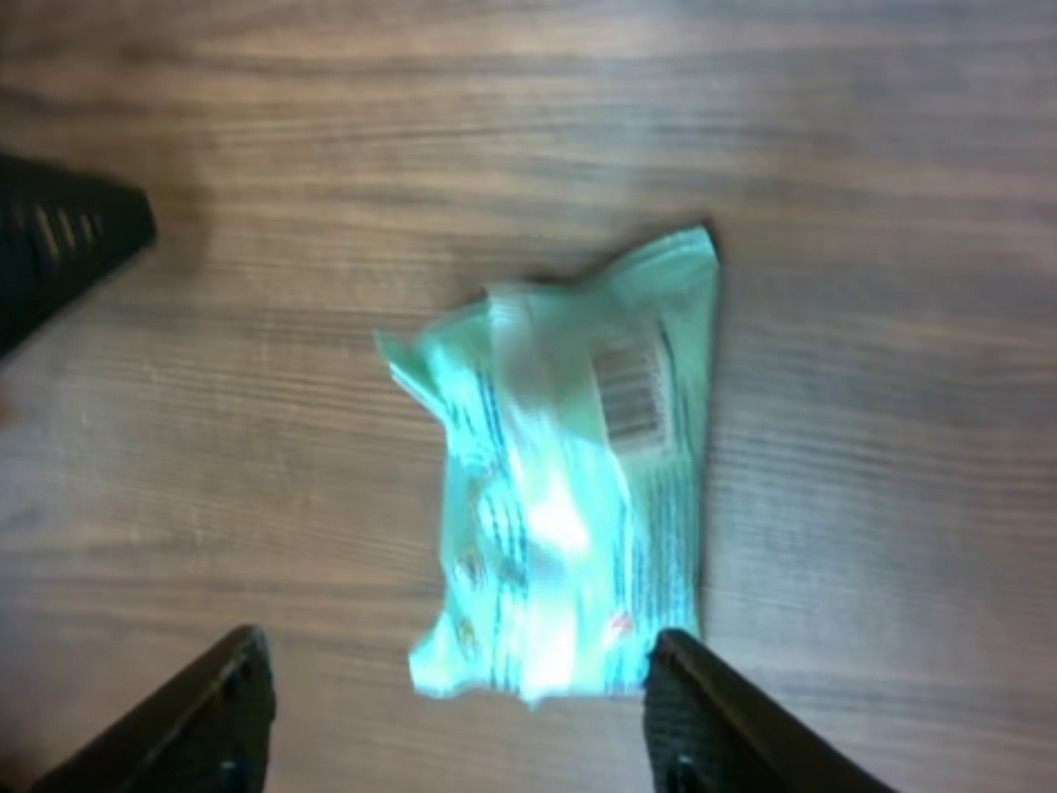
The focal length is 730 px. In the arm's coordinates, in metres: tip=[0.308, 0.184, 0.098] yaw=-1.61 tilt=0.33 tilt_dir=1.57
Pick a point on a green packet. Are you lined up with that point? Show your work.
Green packet: at (558, 372)
Spot straight below the gripper: (569, 421)
Gap right in the picture ≈ -0.003 m
Gap up in the picture ≈ 0.010 m
Picture right, in the arm's axes = (cos(yaw), sin(yaw)) = (cos(-1.61), sin(-1.61)) = (-0.039, -0.999)
Picture up, in the arm's axes = (-sin(yaw), cos(yaw)) = (0.999, -0.039)
Move = gap right · picture right + gap up · picture up = -0.003 · (-0.039, -0.999) + 0.010 · (0.999, -0.039) = (0.010, 0.003) m
Target = tip + move = (0.308, 0.184) + (0.010, 0.003) = (0.318, 0.187) m
Distance to move = √(0.010² + 0.003²) = 0.010 m
Lined up (within 0.02 m)? 0.010 < 0.02, so yes
